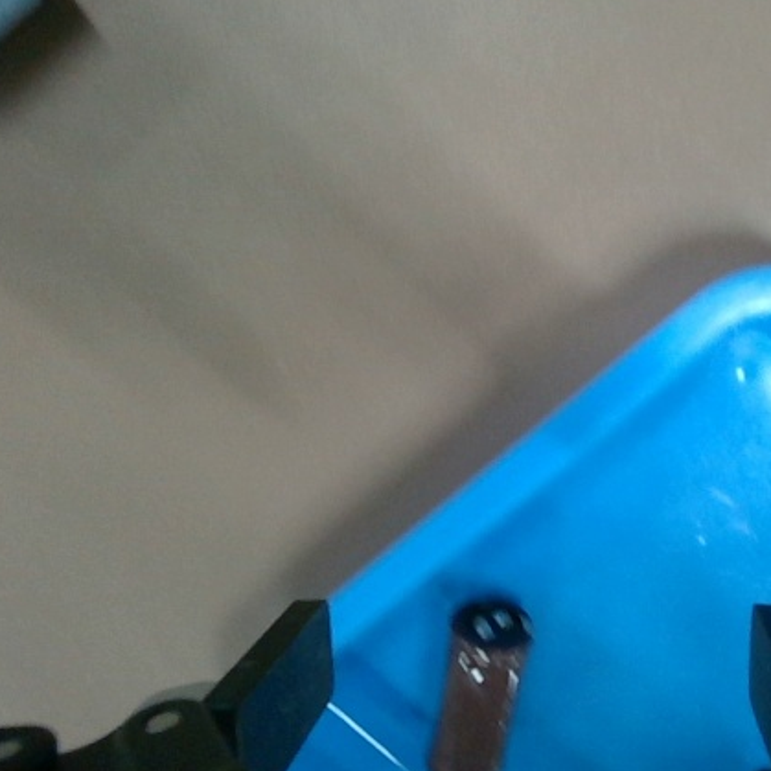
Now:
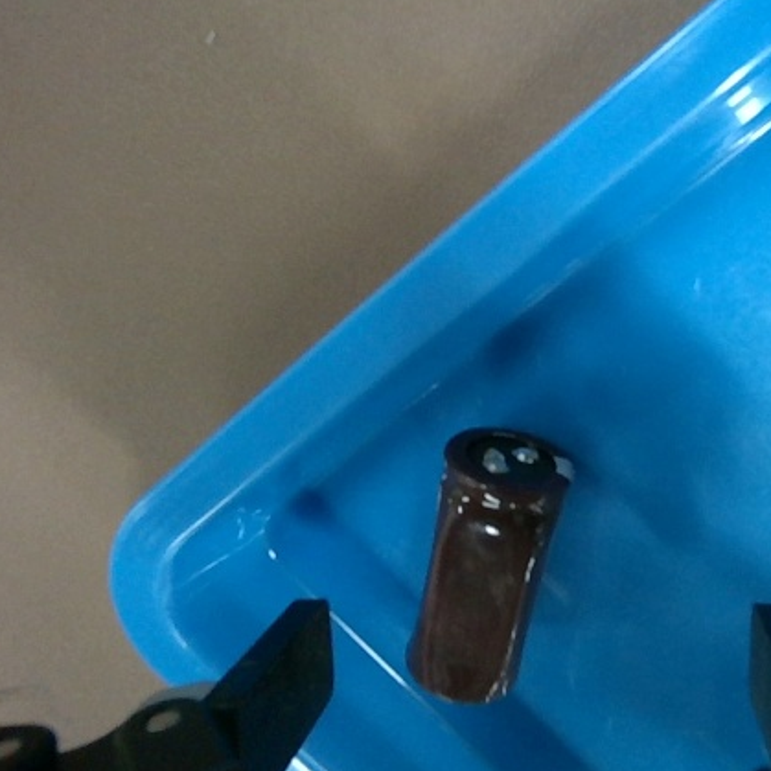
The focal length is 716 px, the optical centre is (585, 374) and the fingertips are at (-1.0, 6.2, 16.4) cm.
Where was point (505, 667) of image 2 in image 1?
[497, 764]
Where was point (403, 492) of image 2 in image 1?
[417, 649]
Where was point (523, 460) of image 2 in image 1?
[501, 625]
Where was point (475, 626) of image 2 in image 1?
[475, 739]
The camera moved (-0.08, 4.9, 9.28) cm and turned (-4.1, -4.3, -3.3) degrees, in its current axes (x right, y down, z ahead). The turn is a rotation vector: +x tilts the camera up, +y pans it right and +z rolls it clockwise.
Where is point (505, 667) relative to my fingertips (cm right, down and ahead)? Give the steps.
Same point in image 1: (497, 764)
Lens distortion: small, but the point shifts too little to triangulate reliably
Estimated depth ≈ 16.8 cm
Right of the camera = (x - centre x) × depth / focal length = (505 - 585) × 16.8 / 716 = -1.9 cm
Down from the camera = (y - centre y) × depth / focal length = (667 - 374) × 16.8 / 716 = 6.9 cm
Offset = (right, down, depth) - fingertips = (-1.9, 6.9, 16.8) - (-1.0, 6.2, 16.4) = (-0.9, 0.7, 0.4) cm
Would the fingertips close on that exact spot? yes
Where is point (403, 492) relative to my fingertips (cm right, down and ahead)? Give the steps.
Same point in image 1: (417, 649)
Lens distortion: small
With the camera's turn undone = (417, 649) rotated by (4.1, 4.3, 3.3) degrees = (463, 580)
Parallax in y = 580 - 492 = 88 px
Pixels from centre = 580 - 374 = 206 px
Depth = (focal length × move down - pixels from centre × move ahead) / parallax = (716 × 4.9 - 206 × 9.28) / 88 = (3508.4 - 1911.68) / 88 = 1596.72 / 88 = 18.1 cm
Right of the camera = (x - centre x) × depth / focal length = (403 - 585) × 18.1 / 716 = -4.6 cm
Down from the camera = (y - centre y) × depth / focal length = (492 - 374) × 18.1 / 716 = 3.0 cm
Offset = (right, down, depth) - fingertips = (-4.6, 3.0, 18.1) - (-1.0, 6.2, 16.4) = (-3.6, -3.2, 1.7) cm
Would the fingertips close on that exact spot? no
